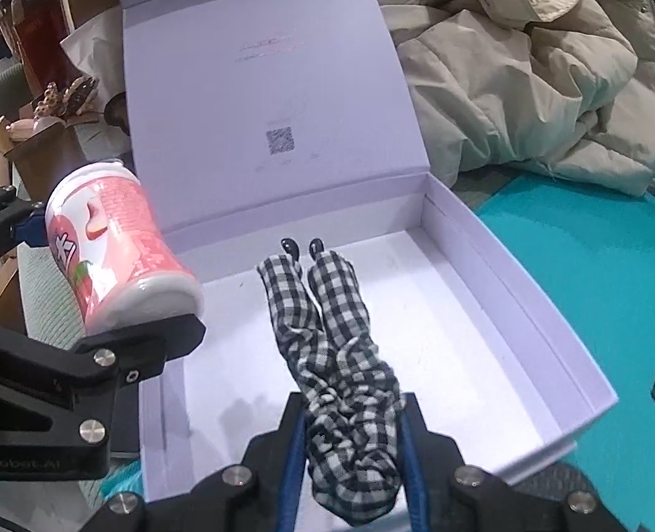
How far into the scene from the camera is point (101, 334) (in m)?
0.109

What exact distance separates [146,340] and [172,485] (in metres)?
0.090

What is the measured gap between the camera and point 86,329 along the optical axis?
112 millimetres

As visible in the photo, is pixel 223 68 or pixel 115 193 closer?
pixel 115 193

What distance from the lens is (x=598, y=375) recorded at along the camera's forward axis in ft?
0.486

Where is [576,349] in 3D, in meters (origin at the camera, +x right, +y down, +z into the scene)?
(0.130, 0.041, 0.165)

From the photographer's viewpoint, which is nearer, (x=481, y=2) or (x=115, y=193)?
(x=115, y=193)

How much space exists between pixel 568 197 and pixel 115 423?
18.90 inches

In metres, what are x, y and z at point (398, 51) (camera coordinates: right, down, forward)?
(0.067, -0.219, 0.337)

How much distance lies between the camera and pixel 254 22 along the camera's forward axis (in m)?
0.268

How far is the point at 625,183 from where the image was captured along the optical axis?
34.8 centimetres

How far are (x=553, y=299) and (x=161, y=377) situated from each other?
28.8cm

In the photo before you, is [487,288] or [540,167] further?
[540,167]

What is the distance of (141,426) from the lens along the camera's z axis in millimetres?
154

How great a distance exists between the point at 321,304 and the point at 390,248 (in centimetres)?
19.1

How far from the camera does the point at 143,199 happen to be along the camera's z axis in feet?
0.501

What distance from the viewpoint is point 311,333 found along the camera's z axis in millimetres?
121
